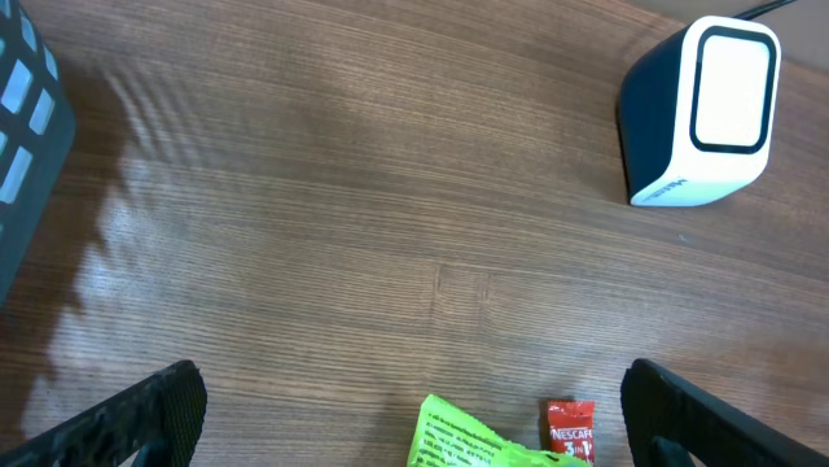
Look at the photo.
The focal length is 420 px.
Would nudging the white barcode scanner rightward in the camera's view give it more room from the green packet at <456, 441>? Answer: yes
Which side of the photo is the white barcode scanner not on, left or right? Answer: left
Want the red sachet at <567, 414> farther from the image centre? Push it from which side, right or left? Answer: left
If the gripper moved a little to the left in this view, would it get closer to the red sachet at <567, 414>? Answer: no
